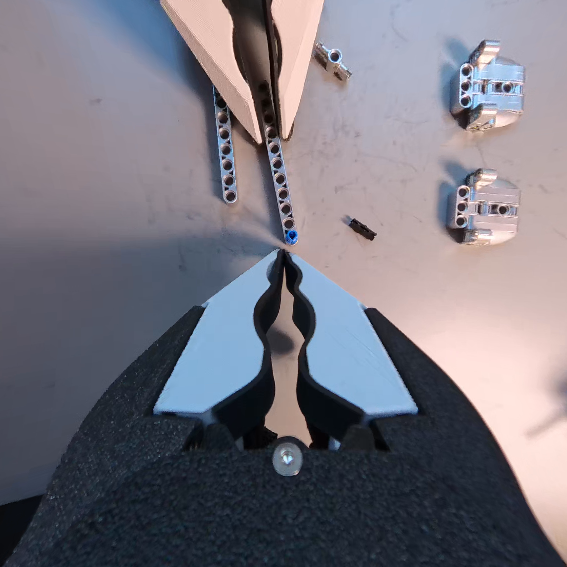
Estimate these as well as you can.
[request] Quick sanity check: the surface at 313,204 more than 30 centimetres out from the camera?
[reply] nope
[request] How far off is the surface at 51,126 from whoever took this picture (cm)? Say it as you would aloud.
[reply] fifteen centimetres
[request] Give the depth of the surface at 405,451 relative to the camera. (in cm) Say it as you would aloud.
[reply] six centimetres
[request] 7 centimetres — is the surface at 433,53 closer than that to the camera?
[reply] nope
